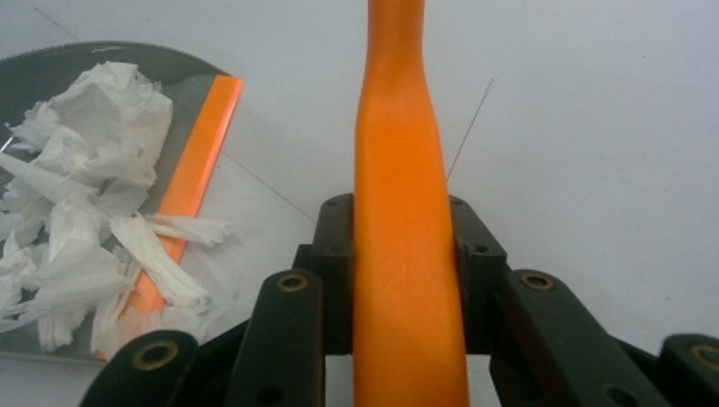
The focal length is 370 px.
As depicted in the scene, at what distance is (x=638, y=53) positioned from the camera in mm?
221

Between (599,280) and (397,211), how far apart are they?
11.6 centimetres

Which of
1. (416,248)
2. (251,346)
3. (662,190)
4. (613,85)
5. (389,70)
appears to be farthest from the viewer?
(613,85)

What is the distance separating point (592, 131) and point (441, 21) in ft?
0.419

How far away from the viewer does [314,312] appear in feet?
0.205

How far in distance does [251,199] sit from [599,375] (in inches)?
6.61

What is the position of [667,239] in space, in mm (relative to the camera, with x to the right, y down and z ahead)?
(134, 16, 159)

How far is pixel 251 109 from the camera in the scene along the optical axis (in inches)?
8.90

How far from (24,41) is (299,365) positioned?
0.386 metres

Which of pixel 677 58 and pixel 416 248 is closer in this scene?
pixel 416 248

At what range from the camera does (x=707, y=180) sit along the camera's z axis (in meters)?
0.172

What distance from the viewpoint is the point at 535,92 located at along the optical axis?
21.2 centimetres

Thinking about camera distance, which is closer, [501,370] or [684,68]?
[501,370]

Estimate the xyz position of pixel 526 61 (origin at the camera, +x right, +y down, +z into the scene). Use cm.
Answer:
(10.3, -8.7, 22.6)

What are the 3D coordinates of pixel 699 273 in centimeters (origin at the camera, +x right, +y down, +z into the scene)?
(14.0, 2.9, 15.0)

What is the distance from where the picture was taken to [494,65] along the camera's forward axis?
0.747 ft

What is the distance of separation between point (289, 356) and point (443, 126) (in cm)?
17.5

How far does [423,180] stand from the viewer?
91 mm

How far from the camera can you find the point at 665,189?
0.563 feet

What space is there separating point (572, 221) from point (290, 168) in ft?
0.459

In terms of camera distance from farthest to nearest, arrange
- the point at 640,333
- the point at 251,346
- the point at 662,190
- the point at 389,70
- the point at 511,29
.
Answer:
1. the point at 511,29
2. the point at 662,190
3. the point at 640,333
4. the point at 389,70
5. the point at 251,346

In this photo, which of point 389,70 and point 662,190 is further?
point 662,190

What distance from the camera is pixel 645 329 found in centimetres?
14.1
